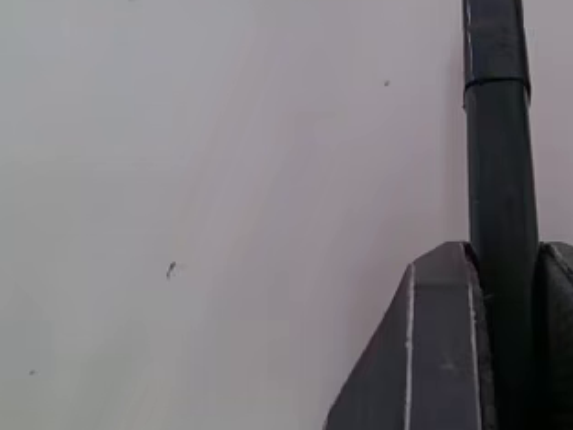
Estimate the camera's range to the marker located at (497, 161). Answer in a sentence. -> Seen from the camera, the marker located at (497, 161) lies at a depth of 0.094 metres.
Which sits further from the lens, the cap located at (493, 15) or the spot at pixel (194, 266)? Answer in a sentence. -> Of the spot at pixel (194, 266) and the cap located at (493, 15), the one sitting further away is the spot at pixel (194, 266).
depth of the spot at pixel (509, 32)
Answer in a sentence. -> The range from the camera to the spot at pixel (509, 32) is 0.103 metres.
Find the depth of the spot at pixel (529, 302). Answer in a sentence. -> The spot at pixel (529, 302) lies at roughly 0.081 metres from the camera.
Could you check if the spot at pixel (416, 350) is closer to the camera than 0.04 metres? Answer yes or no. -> no
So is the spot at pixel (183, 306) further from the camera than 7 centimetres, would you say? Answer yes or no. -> yes
